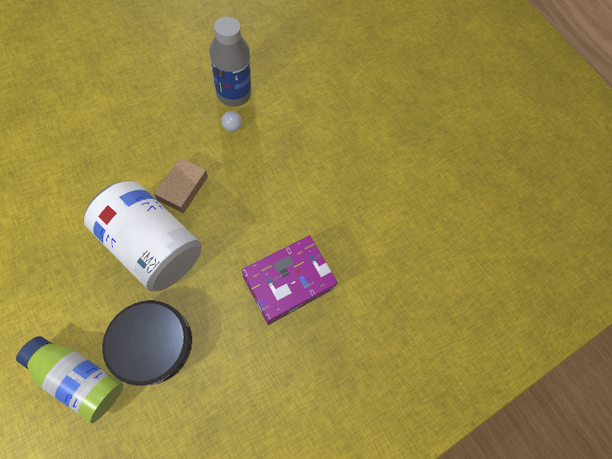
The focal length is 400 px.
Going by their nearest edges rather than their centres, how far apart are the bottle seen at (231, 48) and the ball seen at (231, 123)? About 0.021 m.
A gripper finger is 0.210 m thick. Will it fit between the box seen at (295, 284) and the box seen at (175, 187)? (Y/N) N.
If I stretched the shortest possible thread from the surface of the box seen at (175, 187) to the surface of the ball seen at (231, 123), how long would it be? About 0.068 m.
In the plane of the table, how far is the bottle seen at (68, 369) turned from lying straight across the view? About 31 deg.
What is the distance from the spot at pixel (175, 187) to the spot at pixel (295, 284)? About 0.190 m.
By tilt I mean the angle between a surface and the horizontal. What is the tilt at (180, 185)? About 0 deg.
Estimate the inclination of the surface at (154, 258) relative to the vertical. About 73 deg.
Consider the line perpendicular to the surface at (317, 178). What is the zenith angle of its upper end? About 0 deg.
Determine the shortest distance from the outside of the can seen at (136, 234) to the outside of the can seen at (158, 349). About 0.010 m.
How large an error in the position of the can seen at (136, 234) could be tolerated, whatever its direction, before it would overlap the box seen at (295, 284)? About 0.052 m.
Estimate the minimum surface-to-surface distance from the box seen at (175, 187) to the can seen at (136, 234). About 0.009 m.
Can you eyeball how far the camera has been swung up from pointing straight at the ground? About 22 deg.
